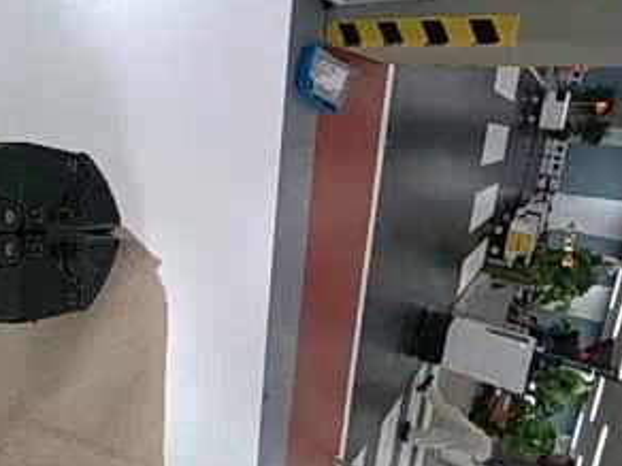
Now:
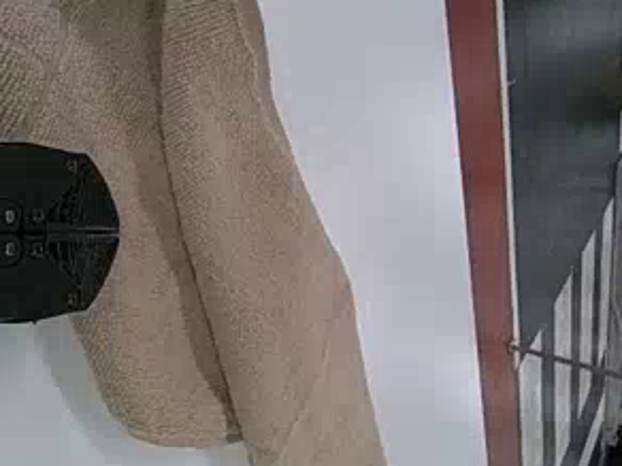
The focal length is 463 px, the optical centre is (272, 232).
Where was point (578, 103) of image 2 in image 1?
[430, 247]
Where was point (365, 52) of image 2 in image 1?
[189, 223]
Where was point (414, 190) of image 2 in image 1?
[215, 337]
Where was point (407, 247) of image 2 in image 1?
[197, 386]
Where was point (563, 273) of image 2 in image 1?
[396, 392]
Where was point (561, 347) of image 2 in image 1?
out of view
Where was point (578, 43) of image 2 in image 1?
[438, 199]
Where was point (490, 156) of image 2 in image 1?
[349, 277]
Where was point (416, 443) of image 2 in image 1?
out of view
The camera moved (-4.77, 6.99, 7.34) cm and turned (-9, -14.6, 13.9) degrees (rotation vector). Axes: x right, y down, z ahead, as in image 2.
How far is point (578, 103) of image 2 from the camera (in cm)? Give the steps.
Match in image 1: (430, 247)
Lens distortion: small
Without the rotation = (430, 247) rotated by (9, 14.6, -13.9) degrees = (570, 111)
Shift in x = 570 − 578 = -8 px, too small to triangulate
Estimated depth ≈ 390.2 cm
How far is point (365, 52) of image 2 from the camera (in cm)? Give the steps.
Match in image 1: (189, 223)
Lens distortion: small
Without the rotation = (189, 223) rotated by (9, 14.6, -13.9) degrees = (298, 156)
Shift in y = 156 − 52 = 104 px
Pixels from centre = 156 − 232 = -76 px
Depth = (focal length × move down − pixels from centre × move ahead) / shift = (463 × 6.99 − (-76) × 7.34) / 104 = (3236.37 − (-557.84)) / 104 = 3794.21 / 104 = 36.5 cm
